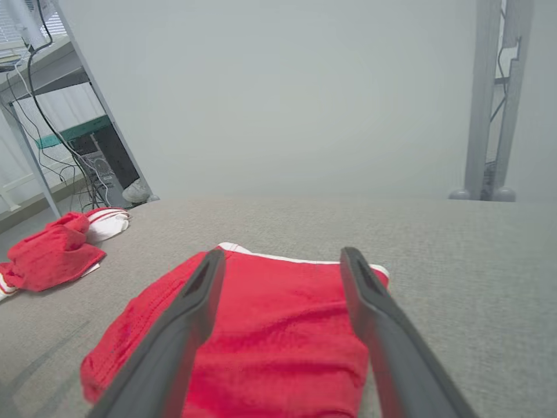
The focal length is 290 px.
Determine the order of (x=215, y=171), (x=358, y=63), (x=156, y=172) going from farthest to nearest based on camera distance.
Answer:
(x=156, y=172), (x=215, y=171), (x=358, y=63)

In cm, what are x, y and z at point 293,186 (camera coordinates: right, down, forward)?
(4.0, -5.8, 76.2)

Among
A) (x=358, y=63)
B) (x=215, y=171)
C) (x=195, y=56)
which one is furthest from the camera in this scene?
(x=215, y=171)

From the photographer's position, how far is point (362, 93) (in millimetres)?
577

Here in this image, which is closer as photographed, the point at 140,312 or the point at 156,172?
the point at 140,312

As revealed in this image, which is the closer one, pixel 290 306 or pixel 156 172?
pixel 290 306

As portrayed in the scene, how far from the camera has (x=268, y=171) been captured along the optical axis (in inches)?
30.40

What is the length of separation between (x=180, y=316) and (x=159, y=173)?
0.985 m

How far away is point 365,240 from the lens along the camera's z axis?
0.291 metres

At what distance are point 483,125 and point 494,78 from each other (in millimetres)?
78

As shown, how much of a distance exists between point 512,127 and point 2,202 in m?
3.222

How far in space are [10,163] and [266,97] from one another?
9.243 feet

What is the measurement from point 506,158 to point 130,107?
94.9 centimetres

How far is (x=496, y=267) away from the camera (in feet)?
0.722

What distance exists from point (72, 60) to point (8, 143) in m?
2.116

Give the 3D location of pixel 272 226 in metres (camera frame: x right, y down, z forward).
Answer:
(-0.008, 0.023, 0.365)

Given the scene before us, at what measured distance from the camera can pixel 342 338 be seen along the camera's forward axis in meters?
0.156

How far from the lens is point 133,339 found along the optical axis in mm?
165

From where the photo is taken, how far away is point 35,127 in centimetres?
218.1

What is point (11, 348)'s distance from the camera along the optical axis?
282mm

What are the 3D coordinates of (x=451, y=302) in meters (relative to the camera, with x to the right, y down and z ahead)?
(0.124, 0.067, 0.198)

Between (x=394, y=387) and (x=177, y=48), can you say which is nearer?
(x=394, y=387)

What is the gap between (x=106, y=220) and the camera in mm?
493
